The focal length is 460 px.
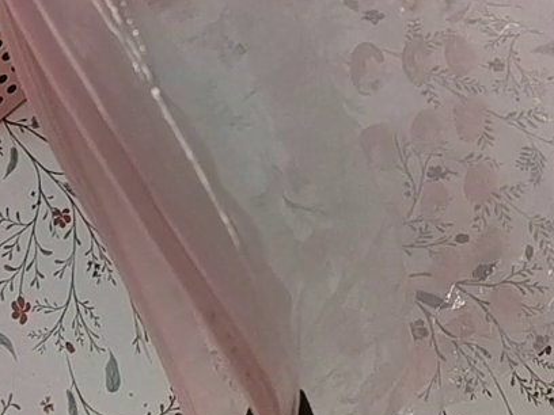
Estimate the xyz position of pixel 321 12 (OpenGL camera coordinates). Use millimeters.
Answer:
(35, 151, -337)

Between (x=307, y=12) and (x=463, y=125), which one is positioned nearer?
(x=463, y=125)

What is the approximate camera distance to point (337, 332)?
0.26 meters

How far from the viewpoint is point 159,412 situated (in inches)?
10.39

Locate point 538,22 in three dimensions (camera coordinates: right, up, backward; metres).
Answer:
(0.232, 0.159, -0.340)

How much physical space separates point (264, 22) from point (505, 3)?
21.9cm

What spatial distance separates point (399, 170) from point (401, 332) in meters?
0.11

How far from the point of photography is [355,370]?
25.4 cm

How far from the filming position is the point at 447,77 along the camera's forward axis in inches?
12.76

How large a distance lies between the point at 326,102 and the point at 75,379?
0.834 feet

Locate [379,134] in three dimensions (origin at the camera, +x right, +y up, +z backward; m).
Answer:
(0.071, 0.049, -0.311)

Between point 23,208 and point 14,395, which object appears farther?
point 23,208

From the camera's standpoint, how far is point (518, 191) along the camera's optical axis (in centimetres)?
29.5

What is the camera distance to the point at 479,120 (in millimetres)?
313

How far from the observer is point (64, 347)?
278 millimetres

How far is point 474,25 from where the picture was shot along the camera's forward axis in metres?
0.34

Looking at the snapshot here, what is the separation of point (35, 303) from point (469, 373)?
0.29 meters

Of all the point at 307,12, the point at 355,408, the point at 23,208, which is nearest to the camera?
the point at 355,408

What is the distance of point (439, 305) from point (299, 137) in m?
0.14

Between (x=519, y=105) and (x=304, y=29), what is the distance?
17.6 centimetres

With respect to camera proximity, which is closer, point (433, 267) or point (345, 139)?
point (433, 267)

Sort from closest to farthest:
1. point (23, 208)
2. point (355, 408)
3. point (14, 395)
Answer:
point (355, 408)
point (14, 395)
point (23, 208)

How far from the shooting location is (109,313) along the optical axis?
0.934 feet
